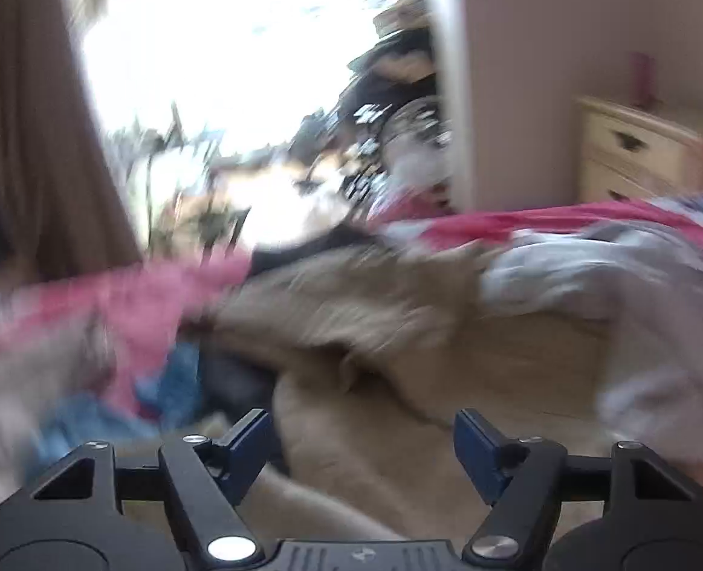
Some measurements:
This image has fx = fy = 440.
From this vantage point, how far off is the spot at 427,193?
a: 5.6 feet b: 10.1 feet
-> a
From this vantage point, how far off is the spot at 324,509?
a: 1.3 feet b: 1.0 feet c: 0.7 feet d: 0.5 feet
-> c
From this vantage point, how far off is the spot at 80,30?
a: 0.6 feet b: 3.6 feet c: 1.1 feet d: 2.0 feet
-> b
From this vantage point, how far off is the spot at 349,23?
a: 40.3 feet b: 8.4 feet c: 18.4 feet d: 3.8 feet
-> b
